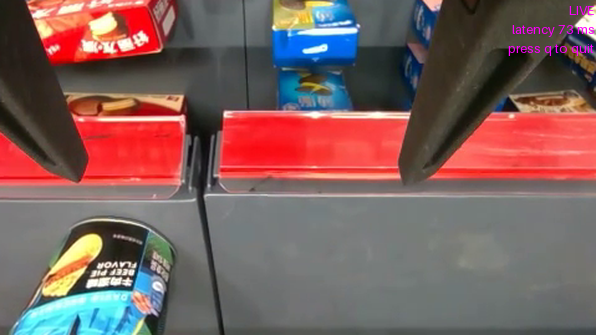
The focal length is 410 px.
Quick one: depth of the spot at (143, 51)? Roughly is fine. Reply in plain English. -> It's roughly 47 cm from the lens.
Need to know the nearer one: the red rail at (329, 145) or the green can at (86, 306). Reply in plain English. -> The nearer one is the green can.
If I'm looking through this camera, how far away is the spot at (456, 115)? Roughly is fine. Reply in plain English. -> Maybe 10 cm.
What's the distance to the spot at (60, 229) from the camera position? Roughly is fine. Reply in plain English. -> Estimated at 23 cm.
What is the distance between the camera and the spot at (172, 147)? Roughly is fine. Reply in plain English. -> Somewhere near 23 cm.
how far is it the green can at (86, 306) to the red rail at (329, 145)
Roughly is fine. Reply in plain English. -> About 15 cm apart.
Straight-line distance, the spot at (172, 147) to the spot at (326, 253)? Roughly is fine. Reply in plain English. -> The distance is about 11 cm.
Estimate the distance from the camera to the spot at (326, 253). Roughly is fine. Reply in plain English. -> Its depth is about 26 cm.
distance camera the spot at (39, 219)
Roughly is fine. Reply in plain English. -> 22 cm from the camera.
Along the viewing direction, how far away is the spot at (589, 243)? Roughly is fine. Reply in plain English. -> Somewhere near 26 cm.
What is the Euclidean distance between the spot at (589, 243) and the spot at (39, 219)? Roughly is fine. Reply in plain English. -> About 33 cm.
